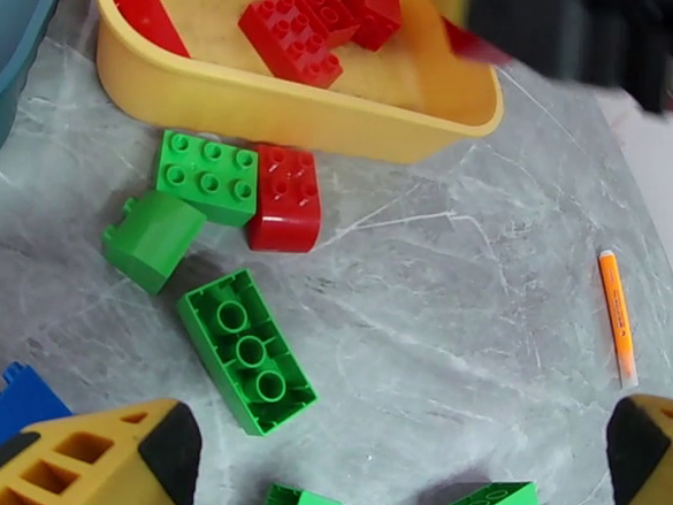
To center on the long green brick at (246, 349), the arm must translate left.
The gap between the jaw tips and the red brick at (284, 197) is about 15.0cm.
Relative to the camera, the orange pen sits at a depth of 40.3cm.
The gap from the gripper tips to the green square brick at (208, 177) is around 15.2cm.
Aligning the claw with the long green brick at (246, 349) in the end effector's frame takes 6.9cm left and 5.9cm down.
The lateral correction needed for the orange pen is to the right.
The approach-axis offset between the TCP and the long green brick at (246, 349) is 7.8cm.
